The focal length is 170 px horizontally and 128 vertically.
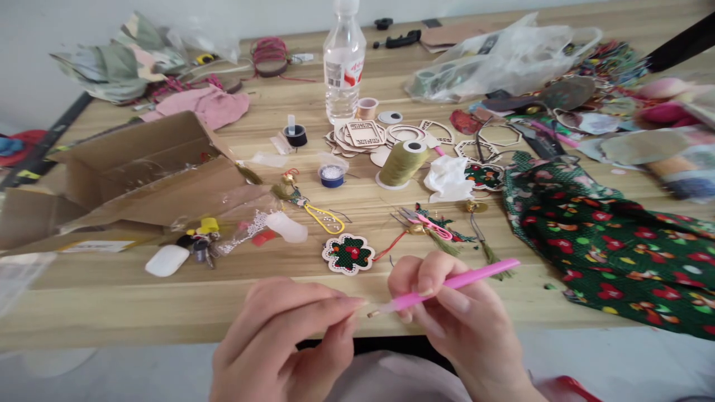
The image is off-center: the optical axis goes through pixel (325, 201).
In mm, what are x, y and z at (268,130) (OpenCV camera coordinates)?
(-139, -229, 421)

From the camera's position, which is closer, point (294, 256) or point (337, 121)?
point (294, 256)

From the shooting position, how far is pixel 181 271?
0.936 ft

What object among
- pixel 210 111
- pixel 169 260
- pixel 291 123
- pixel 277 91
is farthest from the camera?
pixel 277 91

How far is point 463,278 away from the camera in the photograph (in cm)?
12.1

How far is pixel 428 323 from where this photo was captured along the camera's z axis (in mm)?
122

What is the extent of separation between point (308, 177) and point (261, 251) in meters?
0.201

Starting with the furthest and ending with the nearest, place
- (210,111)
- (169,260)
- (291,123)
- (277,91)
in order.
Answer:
1. (277,91)
2. (210,111)
3. (291,123)
4. (169,260)

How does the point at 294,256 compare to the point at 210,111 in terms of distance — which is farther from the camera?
the point at 210,111

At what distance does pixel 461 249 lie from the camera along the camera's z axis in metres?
0.274

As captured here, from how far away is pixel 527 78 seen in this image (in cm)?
35.5

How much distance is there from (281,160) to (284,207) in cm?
14.4

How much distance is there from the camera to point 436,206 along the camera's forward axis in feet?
1.005

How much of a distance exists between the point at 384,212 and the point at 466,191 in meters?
0.141

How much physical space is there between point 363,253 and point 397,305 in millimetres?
172

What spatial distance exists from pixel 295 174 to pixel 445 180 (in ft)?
0.922

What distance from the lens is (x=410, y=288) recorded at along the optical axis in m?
0.113

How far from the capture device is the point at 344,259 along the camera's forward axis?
0.274m

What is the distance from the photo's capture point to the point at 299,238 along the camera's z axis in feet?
0.868

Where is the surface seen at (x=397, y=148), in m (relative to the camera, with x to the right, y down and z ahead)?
(0.102, -0.101, 0.247)

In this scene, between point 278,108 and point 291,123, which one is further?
point 278,108

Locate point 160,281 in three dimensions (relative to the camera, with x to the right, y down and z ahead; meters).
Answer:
(-0.250, 0.158, 0.262)

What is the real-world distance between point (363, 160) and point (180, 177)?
0.303m
